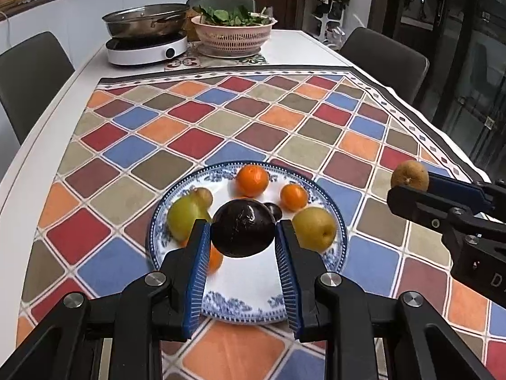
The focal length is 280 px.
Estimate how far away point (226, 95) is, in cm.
56.9
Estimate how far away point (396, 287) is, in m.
0.243
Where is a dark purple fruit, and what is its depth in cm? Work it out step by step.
Location: (244, 226)
Edge pixels: (210, 228), (275, 228)
Size in pixels = 275 − 210 = 65 px
Actual size ≈ 2.8 cm
Depth = focal length × actual size ÷ size in pixels = 280 × 2.8 ÷ 65 = 12.1 cm
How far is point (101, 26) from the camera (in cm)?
156.6
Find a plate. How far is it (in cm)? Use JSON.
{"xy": [244, 289], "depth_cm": 24.4}
